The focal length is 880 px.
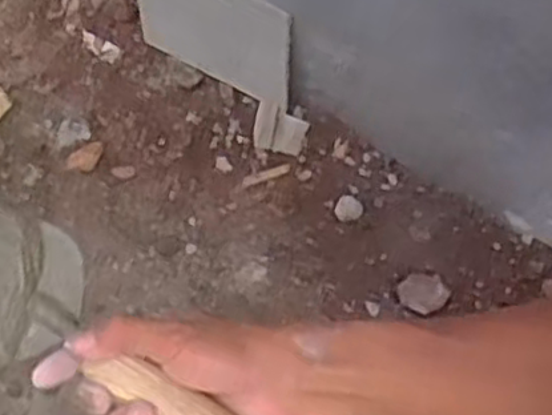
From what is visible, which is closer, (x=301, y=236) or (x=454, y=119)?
(x=454, y=119)

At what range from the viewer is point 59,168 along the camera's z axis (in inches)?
67.75

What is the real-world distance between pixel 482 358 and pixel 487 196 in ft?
3.554

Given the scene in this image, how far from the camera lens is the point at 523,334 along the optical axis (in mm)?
467

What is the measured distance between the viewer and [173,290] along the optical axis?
1585mm

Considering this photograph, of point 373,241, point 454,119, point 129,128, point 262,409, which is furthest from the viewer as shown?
point 129,128

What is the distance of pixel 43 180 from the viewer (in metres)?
1.712

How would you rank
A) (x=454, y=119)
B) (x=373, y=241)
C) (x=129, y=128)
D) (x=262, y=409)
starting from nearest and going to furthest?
(x=262, y=409) → (x=454, y=119) → (x=373, y=241) → (x=129, y=128)

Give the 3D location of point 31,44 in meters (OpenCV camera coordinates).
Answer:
(-0.506, -0.337, 1.838)

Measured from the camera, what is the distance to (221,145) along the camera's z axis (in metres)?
1.685

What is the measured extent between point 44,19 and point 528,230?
3.553 feet

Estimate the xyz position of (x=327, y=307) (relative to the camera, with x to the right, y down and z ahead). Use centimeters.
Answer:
(9.2, 17.7, 156.6)

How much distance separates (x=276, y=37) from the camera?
1573 millimetres

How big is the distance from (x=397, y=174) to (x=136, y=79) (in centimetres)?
56.5

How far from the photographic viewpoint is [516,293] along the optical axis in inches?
59.92

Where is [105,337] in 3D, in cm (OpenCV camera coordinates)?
(-9.8, 7.5, 51.8)

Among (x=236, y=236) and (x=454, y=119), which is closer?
(x=454, y=119)

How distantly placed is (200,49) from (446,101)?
0.531m

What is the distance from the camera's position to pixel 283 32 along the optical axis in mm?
1554

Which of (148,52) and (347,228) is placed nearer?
(347,228)

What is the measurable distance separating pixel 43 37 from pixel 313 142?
62.3 centimetres

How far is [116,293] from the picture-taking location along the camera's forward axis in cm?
158.6

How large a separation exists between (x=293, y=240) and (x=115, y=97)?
1.574 feet
